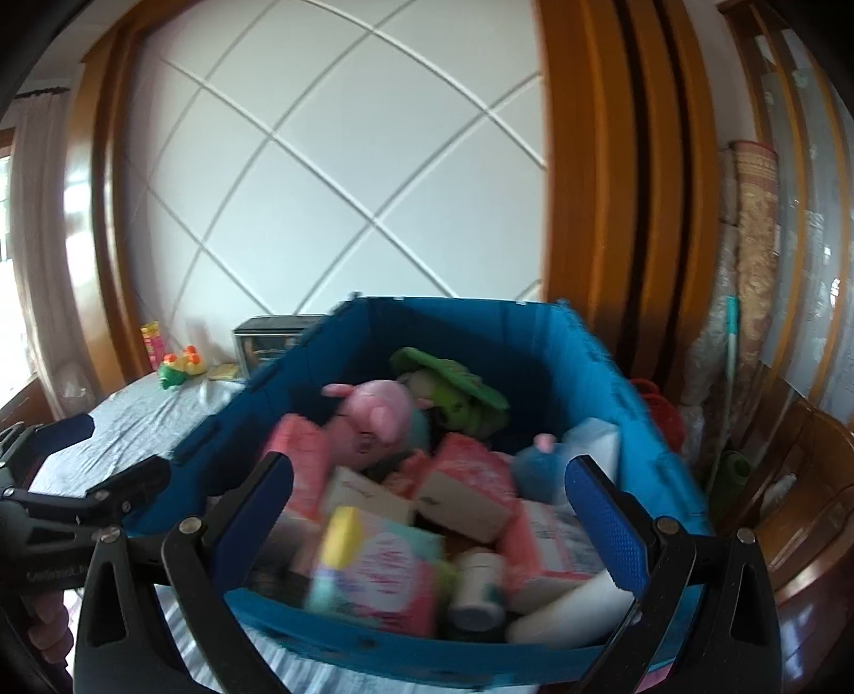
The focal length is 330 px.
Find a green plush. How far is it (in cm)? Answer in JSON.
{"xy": [473, 408], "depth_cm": 50.0}
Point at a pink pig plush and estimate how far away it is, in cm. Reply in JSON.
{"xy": [378, 423], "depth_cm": 31.2}
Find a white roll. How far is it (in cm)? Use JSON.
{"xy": [588, 613], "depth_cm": 14.2}
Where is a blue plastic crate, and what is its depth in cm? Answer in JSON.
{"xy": [535, 353], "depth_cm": 60.4}
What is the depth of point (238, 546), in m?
0.067
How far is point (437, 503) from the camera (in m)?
0.277
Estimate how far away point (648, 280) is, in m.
0.644
